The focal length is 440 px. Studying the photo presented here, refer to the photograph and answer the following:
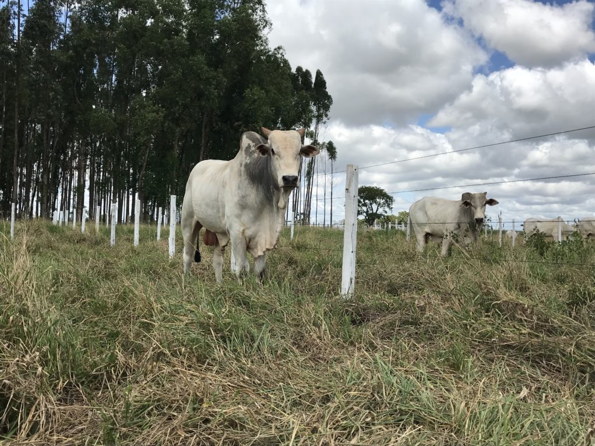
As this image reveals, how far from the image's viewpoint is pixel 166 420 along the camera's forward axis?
7.13 feet

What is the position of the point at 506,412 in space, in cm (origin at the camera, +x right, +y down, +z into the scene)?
(99, 90, 207)

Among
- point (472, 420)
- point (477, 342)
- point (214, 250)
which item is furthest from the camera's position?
point (214, 250)

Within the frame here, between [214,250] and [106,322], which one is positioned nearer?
[106,322]

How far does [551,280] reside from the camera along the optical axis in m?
4.76

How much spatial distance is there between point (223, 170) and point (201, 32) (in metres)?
22.7

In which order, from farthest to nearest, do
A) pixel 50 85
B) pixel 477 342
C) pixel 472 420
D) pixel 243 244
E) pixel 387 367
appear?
pixel 50 85
pixel 243 244
pixel 477 342
pixel 387 367
pixel 472 420

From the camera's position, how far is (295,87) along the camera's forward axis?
35.9 meters

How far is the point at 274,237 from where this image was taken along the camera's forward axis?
488cm

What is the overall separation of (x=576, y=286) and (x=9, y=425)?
432cm

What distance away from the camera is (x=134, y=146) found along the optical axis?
94.4 feet

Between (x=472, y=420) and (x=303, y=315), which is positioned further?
(x=303, y=315)

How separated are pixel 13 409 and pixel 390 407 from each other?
6.29 ft

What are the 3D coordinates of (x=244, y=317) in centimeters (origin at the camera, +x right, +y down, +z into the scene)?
(-39, 70, 324)

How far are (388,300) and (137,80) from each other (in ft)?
90.2

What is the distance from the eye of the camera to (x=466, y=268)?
16.0ft

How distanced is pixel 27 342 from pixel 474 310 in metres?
3.16

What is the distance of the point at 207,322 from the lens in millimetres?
3123

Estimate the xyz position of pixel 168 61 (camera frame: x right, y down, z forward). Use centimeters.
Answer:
(-765, -961, 2594)

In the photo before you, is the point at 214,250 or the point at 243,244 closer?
the point at 243,244

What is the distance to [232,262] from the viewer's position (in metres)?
5.51

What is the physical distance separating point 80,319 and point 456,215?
884 cm

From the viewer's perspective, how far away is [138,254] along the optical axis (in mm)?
7922
